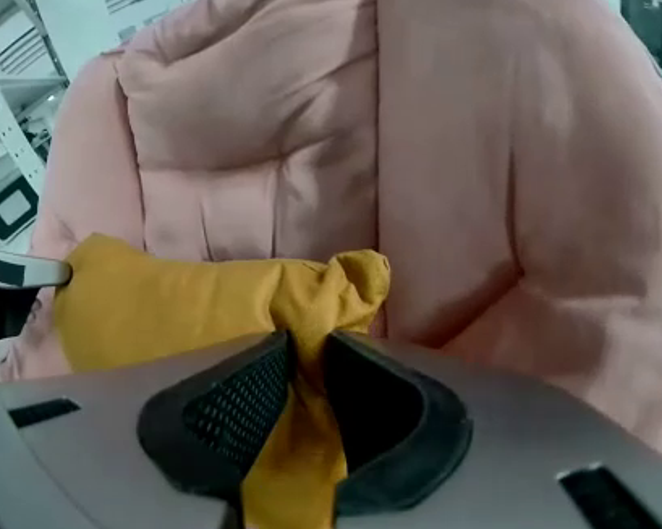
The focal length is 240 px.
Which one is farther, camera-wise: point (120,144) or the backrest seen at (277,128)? point (120,144)
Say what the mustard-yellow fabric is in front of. The mustard-yellow fabric is in front of a large pink padded surface.
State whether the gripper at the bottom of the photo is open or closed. The gripper is closed on part of the item between its jaws.
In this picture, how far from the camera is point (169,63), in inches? 6.9 inches
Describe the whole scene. A gripper with black fingertips pinches a piece of mustard-yellow fabric, and the tip of another tool touches the fabric at the left. Behind it, a large pink padded surface with seams and folds, like a cushioned seat, fills most of the view. Parts of a bright room with white structures show at the upper corners and along the left edge.
